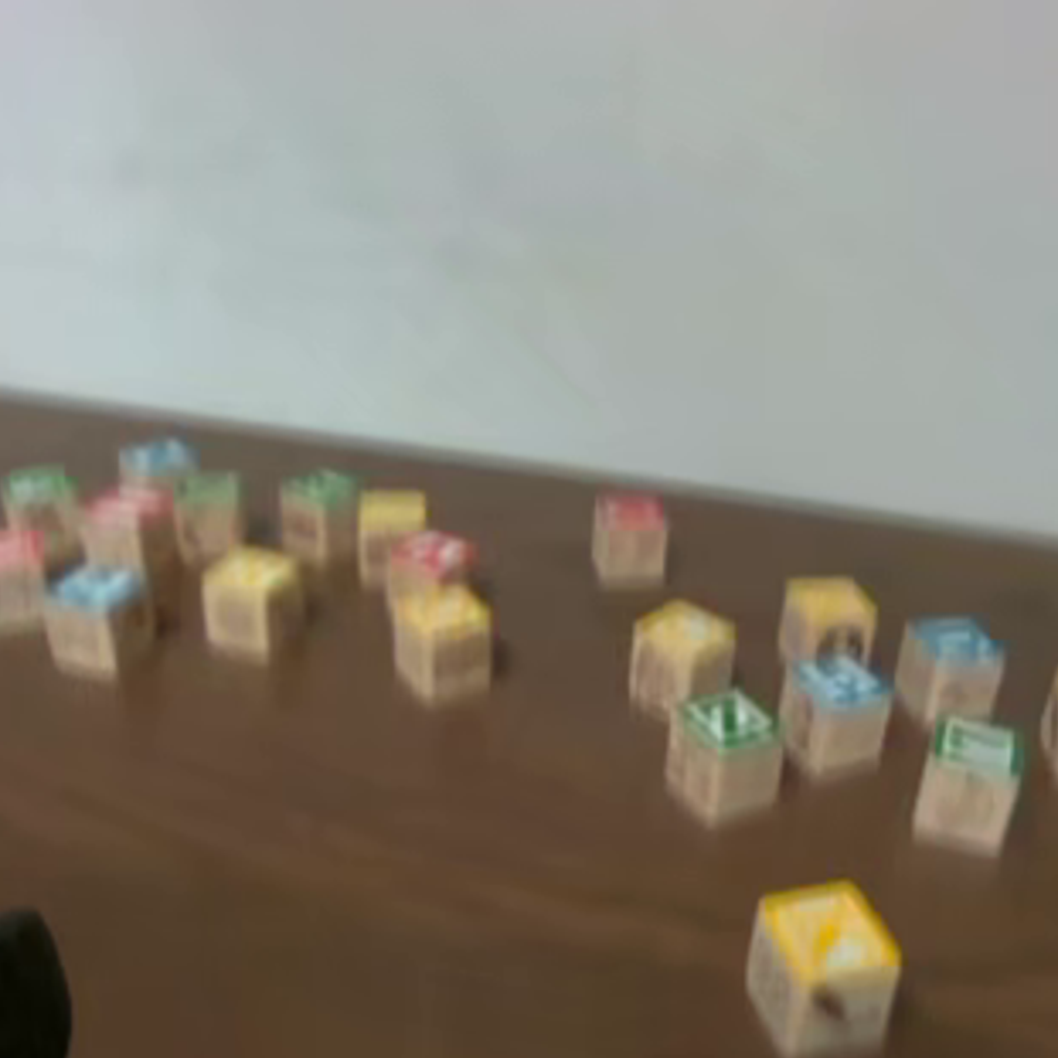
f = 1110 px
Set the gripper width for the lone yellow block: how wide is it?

~0.045 metres

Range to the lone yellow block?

~0.293 metres

